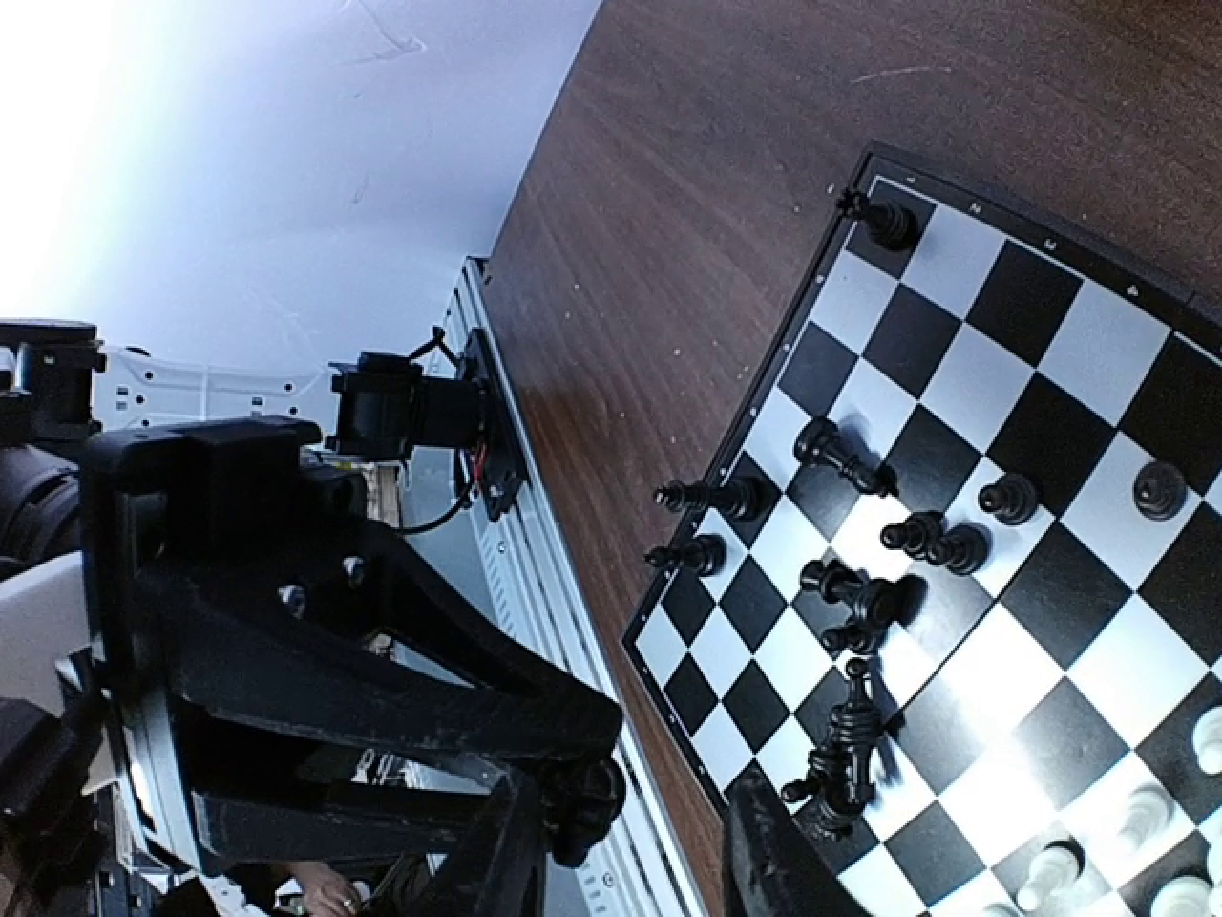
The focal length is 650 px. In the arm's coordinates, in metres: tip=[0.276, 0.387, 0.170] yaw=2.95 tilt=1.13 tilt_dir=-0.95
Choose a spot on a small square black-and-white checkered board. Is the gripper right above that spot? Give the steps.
Small square black-and-white checkered board: pixel (1045, 686)
Where the gripper would land: (1011, 689)
Gap right in the image: about 0.012 m
Gap up in the image: about 0.001 m
Image right, in the arm's axes = (cos(yaw), sin(yaw)) = (cos(2.95), sin(2.95)) = (-0.982, 0.190)
Image up, in the arm's axes = (-sin(yaw), cos(yaw)) = (-0.190, -0.982)
Move = gap right * image right + gap up * image up = 0.012 * (-0.982, 0.190) + 0.001 * (-0.190, -0.982) = (-0.012, 0.001) m
Target = tip + move = (0.276, 0.387) + (-0.012, 0.001) = (0.264, 0.388) m
Length of the move = sqrt((-0.012)^2 + 0.001^2) = 0.012 m
Lined up (within 0.02 m)? 0.012 < 0.02, so yes
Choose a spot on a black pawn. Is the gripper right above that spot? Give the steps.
Black pawn: pixel (1159, 488)
Where the gripper would land: (1011, 689)
Gap right in the image: about 0.054 m
Gap up in the image: about 0.051 m
Image right, in the arm's axes = (cos(yaw), sin(yaw)) = (cos(2.95), sin(2.95)) = (-0.982, 0.190)
Image up, in the arm's axes = (-sin(yaw), cos(yaw)) = (-0.190, -0.982)
Move = gap right * image right + gap up * image up = 0.054 * (-0.982, 0.190) + 0.051 * (-0.190, -0.982) = (-0.063, -0.040) m
Target = tip + move = (0.276, 0.387) + (-0.063, -0.040) = (0.213, 0.347) m
Length of the move = sqrt((-0.063)^2 + (-0.040)^2) = 0.075 m
Lined up (within 0.02 m)? 0.075 >= 0.02, so no
